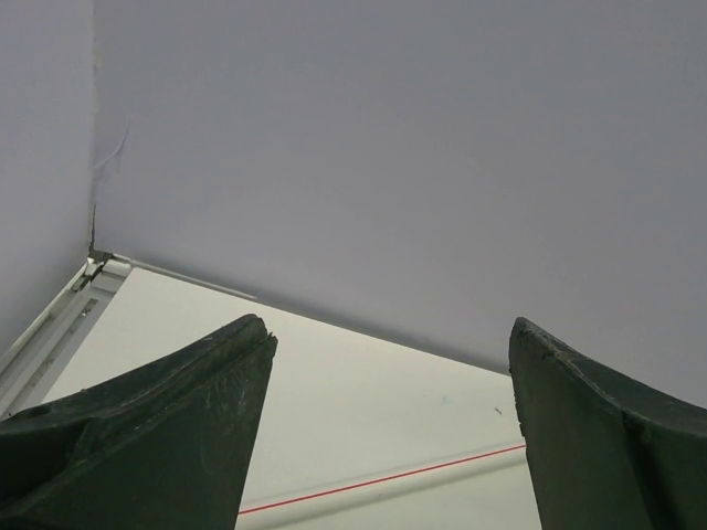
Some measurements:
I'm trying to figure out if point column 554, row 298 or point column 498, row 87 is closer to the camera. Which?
point column 498, row 87
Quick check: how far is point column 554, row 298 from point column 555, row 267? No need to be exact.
around 5 cm
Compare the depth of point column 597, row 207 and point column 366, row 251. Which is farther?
point column 366, row 251
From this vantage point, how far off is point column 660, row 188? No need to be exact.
around 49 cm
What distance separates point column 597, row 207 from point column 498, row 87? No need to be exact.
around 18 cm
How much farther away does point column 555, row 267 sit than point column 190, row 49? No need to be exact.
around 10 cm
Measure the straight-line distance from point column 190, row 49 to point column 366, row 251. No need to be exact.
around 28 cm
